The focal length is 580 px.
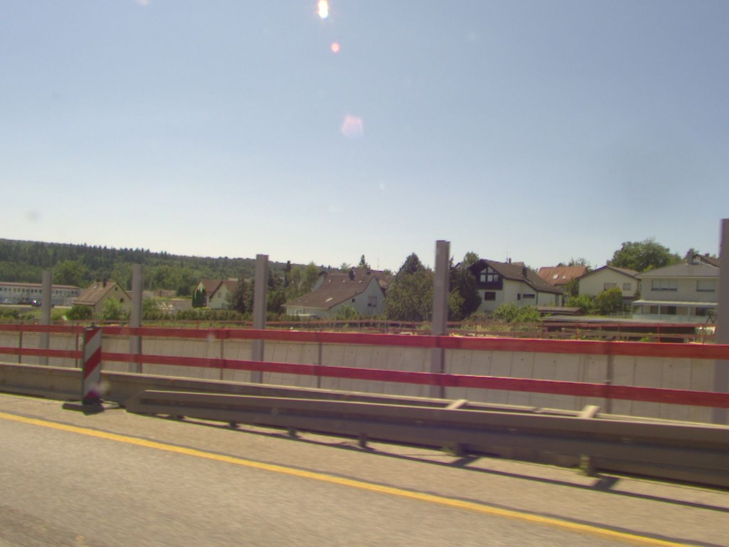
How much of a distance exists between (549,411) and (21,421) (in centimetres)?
2776

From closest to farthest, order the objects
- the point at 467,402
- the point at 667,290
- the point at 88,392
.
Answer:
the point at 88,392 → the point at 467,402 → the point at 667,290

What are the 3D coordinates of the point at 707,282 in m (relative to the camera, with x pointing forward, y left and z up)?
(65.20, -39.83, -0.97)

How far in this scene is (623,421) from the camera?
28394 mm

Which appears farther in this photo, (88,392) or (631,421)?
(631,421)

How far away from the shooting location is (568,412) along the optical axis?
30.1m

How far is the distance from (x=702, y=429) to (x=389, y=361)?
1824cm

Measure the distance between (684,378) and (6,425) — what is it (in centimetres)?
2858

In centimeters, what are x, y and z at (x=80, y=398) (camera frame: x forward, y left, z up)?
(935, 455, -193)

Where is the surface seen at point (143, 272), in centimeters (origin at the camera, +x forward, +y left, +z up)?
(1736, 650, 3)

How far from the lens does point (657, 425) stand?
90.2 ft

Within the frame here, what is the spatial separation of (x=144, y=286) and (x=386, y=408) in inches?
883

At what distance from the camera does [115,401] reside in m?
8.91

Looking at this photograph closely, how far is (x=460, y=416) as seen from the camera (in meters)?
33.6

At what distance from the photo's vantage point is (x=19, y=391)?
1036cm

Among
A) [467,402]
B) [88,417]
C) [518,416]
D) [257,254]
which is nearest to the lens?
[88,417]

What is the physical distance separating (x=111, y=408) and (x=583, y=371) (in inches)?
1055

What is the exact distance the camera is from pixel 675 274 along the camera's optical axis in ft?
220

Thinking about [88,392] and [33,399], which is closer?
[88,392]

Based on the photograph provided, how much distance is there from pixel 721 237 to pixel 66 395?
10.7 m

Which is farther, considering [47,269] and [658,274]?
[658,274]

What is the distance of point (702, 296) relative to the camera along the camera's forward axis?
2569 inches

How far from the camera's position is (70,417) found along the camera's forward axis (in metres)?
7.94
